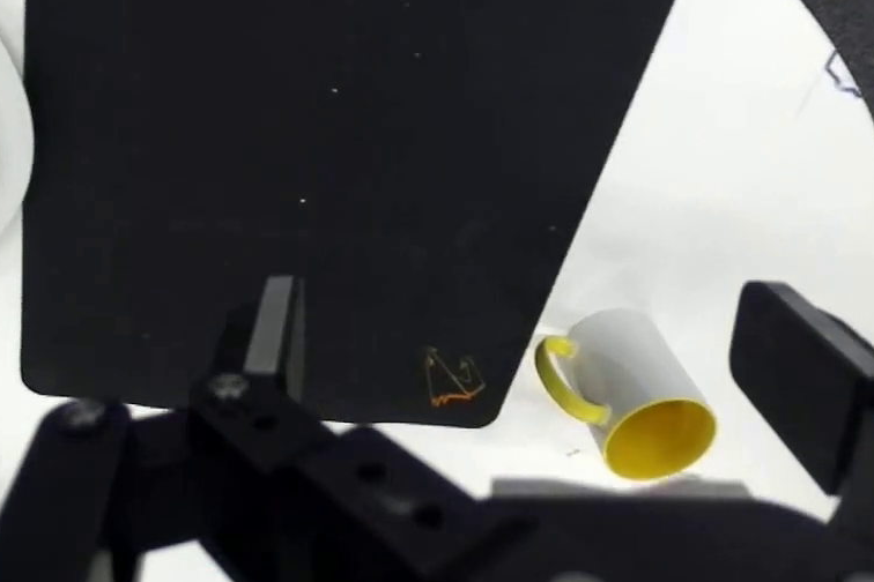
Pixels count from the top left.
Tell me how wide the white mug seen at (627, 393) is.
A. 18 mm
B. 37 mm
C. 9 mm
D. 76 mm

D.

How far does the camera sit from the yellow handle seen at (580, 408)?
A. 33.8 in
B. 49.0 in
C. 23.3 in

C.

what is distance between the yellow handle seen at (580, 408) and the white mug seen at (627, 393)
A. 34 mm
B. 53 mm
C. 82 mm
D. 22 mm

A.

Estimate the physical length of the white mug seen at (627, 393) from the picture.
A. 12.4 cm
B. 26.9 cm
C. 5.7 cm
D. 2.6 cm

A.

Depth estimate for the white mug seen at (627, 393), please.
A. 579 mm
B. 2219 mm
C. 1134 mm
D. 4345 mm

A.

